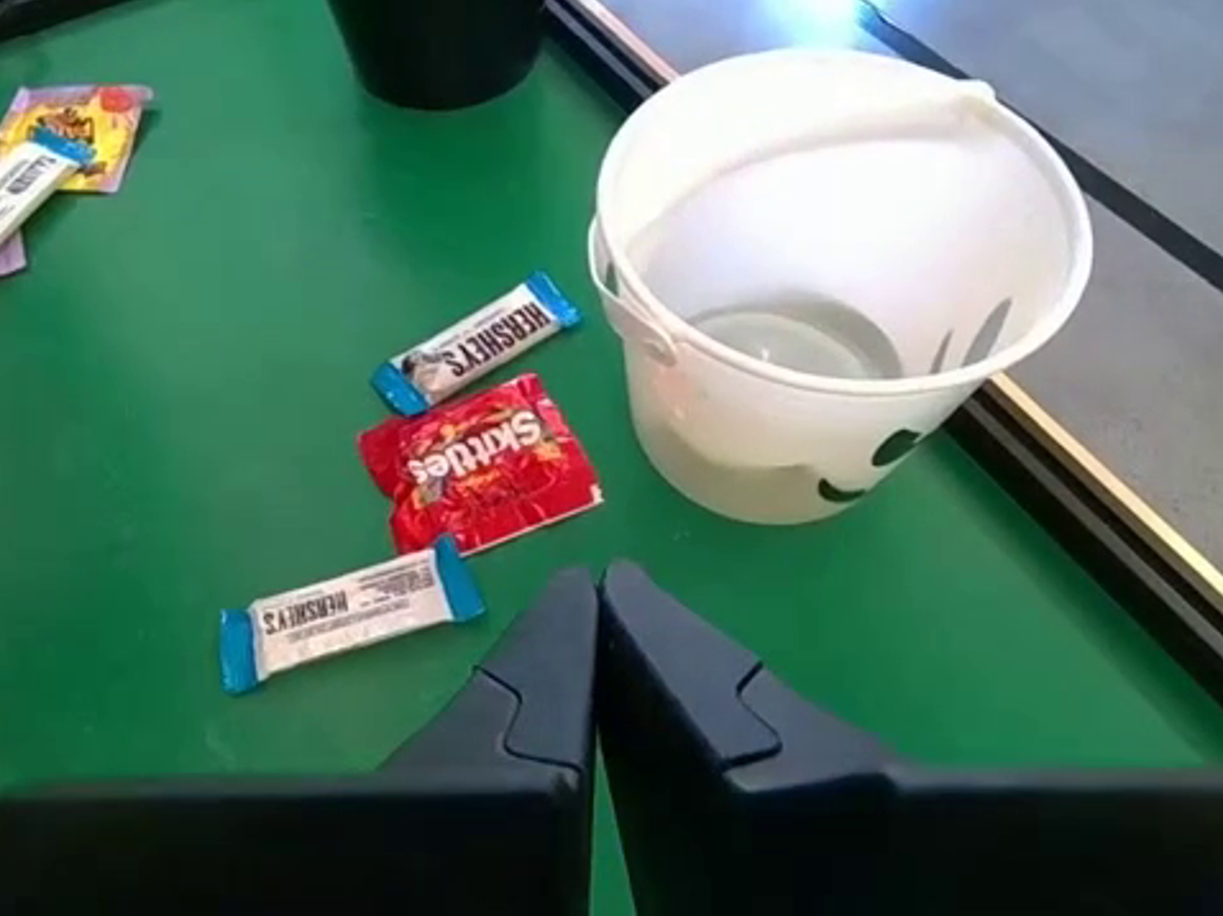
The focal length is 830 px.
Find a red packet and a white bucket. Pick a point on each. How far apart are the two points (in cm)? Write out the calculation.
Red packet: at (482, 466), depth ≈ 33.4 cm
White bucket: at (840, 280), depth ≈ 35.2 cm
Offset across the image ≈ 17.0 cm
Depth offset = 35.2 − 33.4 = 1.8 cm
Distance = √(offset across the image² + depth offset²) = √(17.0² + 1.8²) = 17.1 cm
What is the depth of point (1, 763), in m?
0.287
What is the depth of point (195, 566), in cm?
32.4
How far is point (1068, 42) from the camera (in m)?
1.889
